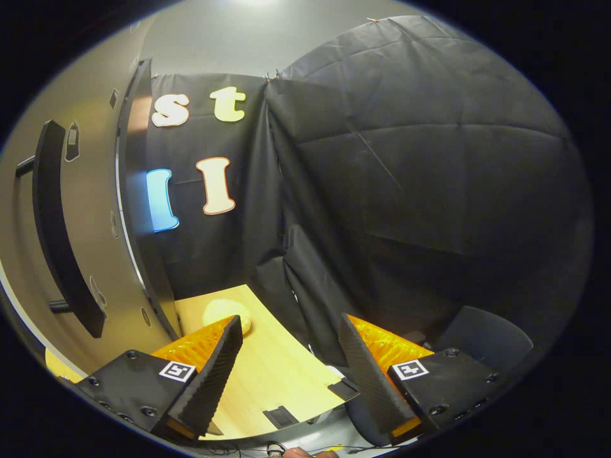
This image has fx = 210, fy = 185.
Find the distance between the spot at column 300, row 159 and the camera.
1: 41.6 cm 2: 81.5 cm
2

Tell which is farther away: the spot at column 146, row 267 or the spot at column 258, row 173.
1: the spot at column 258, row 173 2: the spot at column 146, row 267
1

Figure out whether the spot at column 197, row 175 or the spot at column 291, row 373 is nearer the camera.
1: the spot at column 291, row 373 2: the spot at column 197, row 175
1

